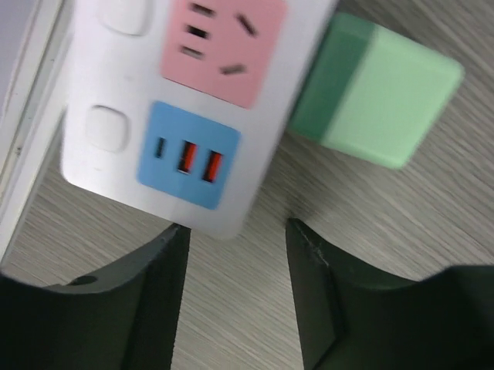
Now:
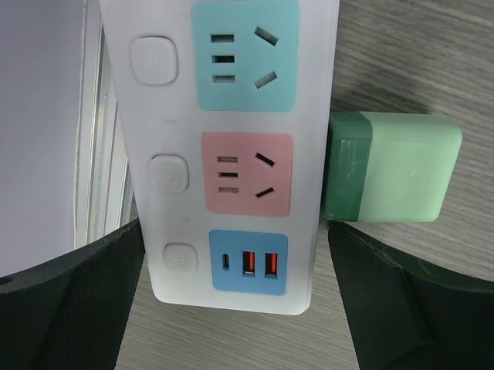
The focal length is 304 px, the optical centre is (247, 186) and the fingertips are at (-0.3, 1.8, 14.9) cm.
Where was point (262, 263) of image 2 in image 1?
[201, 162]
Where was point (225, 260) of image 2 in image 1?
[159, 147]
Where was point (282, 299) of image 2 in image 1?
[212, 214]
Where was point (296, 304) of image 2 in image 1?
[226, 225]
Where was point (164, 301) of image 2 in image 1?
[72, 182]
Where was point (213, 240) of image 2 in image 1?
[153, 115]
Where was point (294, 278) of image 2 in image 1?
[233, 192]
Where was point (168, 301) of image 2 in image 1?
[77, 183]
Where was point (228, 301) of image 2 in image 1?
[148, 201]
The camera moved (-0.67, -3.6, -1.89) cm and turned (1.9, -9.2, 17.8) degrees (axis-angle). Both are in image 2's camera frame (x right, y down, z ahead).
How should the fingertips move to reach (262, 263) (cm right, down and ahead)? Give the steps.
Match in image 1: (201, 162)
Lens distortion: small
Without the rotation = (201, 162) rotated by (-1.9, 9.2, -17.8) degrees = (246, 180)
Parallax in y = 180 - 263 = -83 px
Pixels from centre = 180 - 186 = -6 px
Depth = (focal length * move down - pixels from centre * move ahead) / parallax = (304 * (-3.6) - (-6) * (-1.89)) / (-83) = (-1094.4 - 11.34) / (-83) = -1105.74 / (-83) = 13.3 cm
Right of the camera = (x - centre x) * depth / focal length = (262 - 247) * 13.3 / 304 = 0.7 cm
Down from the camera = (y - centre y) * depth / focal length = (263 - 186) * 13.3 / 304 = 3.4 cm
From the fingertips = (right, down, depth) - fingertips = (0.7, 3.4, 13.3) - (-0.3, 1.8, 14.9) = (1.0, 1.6, -1.6) cm
If I closed now, would that point be between the fingertips? yes
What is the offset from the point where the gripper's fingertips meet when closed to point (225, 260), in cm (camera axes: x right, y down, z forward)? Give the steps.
Match in image 1: (159, 147)
Lens distortion: small
Without the rotation = (159, 147) rotated by (-1.9, 9.2, -17.8) degrees = (204, 179)
Parallax in y = 179 - 260 = -81 px
Pixels from centre = 179 - 186 = -7 px
Depth = (focal length * move down - pixels from centre * move ahead) / parallax = (304 * (-3.6) - (-7) * (-1.89)) / (-81) = (-1094.4 - 13.23) / (-81) = -1107.63 / (-81) = 13.7 cm
Right of the camera = (x - centre x) * depth / focal length = (225 - 247) * 13.7 / 304 = -1.0 cm
Down from the camera = (y - centre y) * depth / focal length = (260 - 186) * 13.7 / 304 = 3.3 cm
From the fingertips = (right, down, depth) - fingertips = (-1.0, 3.3, 13.7) - (-0.3, 1.8, 14.9) = (-0.7, 1.5, -1.2) cm
If I closed now, would that point be between the fingertips? yes
